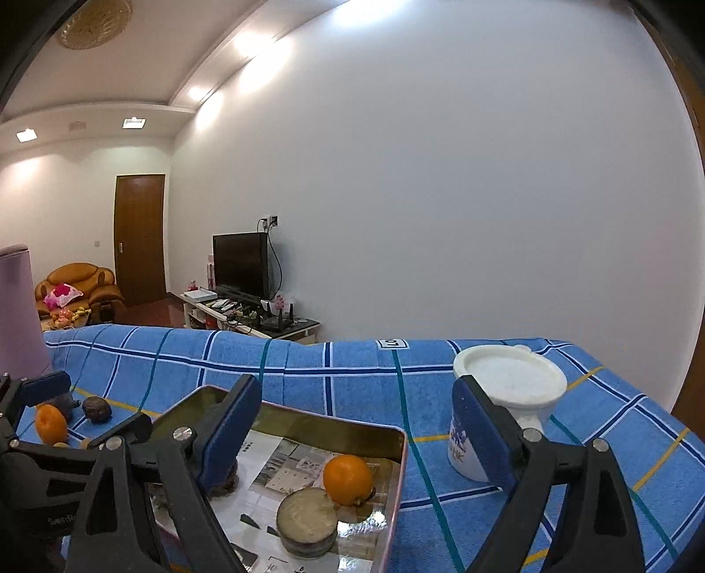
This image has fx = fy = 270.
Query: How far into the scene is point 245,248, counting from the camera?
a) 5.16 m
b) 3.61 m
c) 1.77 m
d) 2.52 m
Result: c
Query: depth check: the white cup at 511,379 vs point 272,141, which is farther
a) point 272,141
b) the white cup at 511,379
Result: a
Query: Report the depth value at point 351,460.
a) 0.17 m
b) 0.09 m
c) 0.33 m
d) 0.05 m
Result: a
